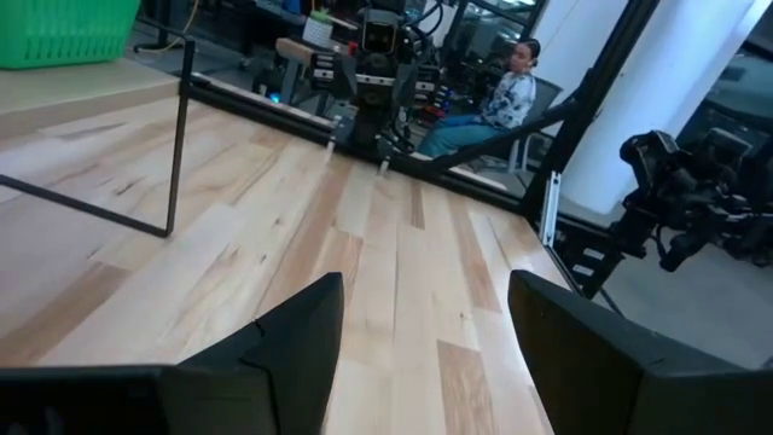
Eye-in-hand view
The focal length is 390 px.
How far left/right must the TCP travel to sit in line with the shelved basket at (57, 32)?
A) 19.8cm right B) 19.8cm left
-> B
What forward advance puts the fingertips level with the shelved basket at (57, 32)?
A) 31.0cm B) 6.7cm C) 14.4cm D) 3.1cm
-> C
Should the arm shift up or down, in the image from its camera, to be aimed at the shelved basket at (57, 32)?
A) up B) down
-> A
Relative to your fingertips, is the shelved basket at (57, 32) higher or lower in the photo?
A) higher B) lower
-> A
